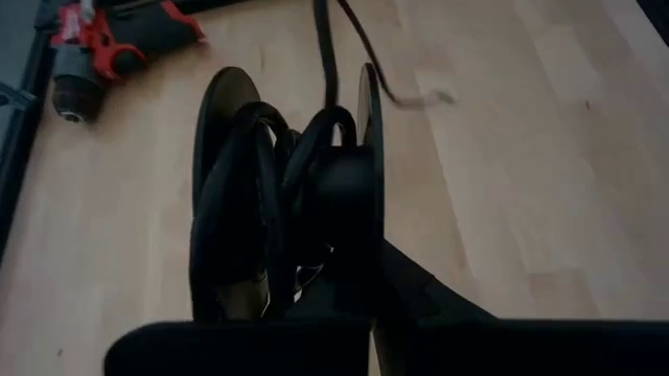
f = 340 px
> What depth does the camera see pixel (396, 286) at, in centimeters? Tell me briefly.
I'd say 7.1 centimeters.
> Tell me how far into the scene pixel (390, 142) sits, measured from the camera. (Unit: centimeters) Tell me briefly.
I'd estimate 34.6 centimeters.
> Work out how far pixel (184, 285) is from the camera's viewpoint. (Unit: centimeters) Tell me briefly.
It's about 32.2 centimeters away.
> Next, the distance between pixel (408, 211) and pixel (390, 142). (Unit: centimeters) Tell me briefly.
It comes to 7.6 centimeters.
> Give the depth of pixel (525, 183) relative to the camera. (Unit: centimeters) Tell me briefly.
31.0 centimeters, roughly.
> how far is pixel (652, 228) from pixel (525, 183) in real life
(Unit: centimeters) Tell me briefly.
Roughly 10.3 centimeters.
